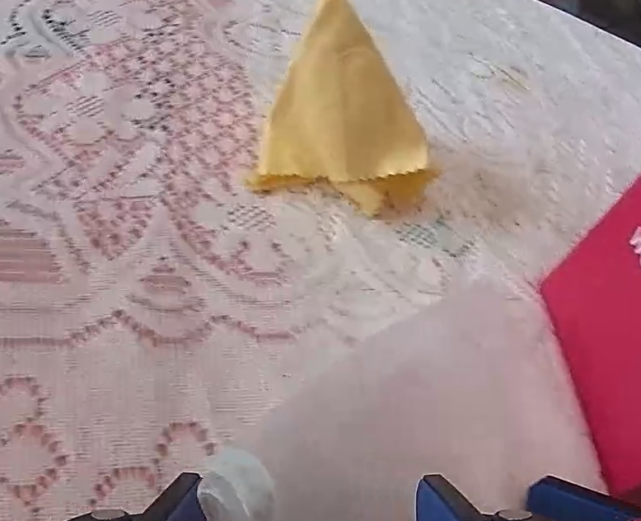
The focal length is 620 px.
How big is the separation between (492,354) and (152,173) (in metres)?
0.15

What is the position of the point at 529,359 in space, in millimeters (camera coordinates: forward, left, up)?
(233, -83, -37)

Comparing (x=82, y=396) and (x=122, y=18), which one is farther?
(x=122, y=18)

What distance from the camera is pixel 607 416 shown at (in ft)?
0.72

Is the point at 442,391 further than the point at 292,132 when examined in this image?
No

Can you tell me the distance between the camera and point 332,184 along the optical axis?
0.860 feet

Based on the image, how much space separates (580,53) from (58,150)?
47.5cm

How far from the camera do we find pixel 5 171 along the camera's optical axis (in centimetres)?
20.6

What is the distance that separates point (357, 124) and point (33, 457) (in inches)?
6.58

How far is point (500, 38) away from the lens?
1.473 feet

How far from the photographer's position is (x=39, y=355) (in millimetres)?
168

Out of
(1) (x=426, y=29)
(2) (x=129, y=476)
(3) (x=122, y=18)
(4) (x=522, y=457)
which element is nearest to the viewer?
(2) (x=129, y=476)

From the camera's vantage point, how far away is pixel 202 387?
180 millimetres

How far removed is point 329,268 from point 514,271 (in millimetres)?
92

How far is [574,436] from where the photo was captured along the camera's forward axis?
21.9 cm

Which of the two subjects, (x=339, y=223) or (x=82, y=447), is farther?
(x=339, y=223)

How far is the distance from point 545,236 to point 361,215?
104 mm

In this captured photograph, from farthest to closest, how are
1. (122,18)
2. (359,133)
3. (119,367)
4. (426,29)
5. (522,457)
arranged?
(426,29) > (122,18) > (359,133) > (522,457) > (119,367)

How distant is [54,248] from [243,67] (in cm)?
14.7

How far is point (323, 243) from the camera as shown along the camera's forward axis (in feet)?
0.78

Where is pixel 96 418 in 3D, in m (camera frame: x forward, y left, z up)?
(0.162, 0.063, -0.043)

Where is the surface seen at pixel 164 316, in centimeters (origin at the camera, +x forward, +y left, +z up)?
(19.1, 4.9, -1.7)

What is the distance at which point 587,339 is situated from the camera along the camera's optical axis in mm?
237
